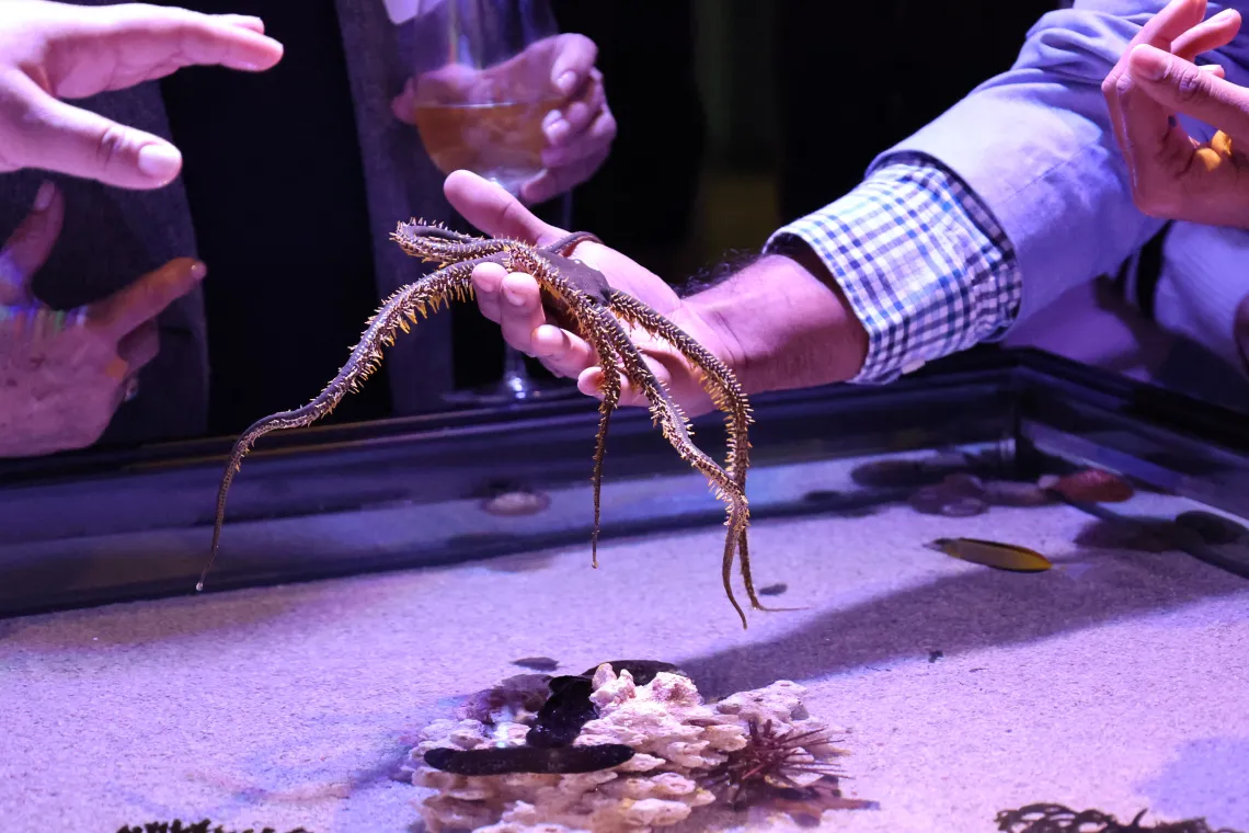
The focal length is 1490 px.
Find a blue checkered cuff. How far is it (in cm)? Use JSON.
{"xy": [916, 263], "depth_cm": 80.2}
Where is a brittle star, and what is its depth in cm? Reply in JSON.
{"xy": [591, 324], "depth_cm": 61.9}
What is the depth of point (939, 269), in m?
0.808
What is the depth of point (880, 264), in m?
0.794
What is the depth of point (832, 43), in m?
1.023
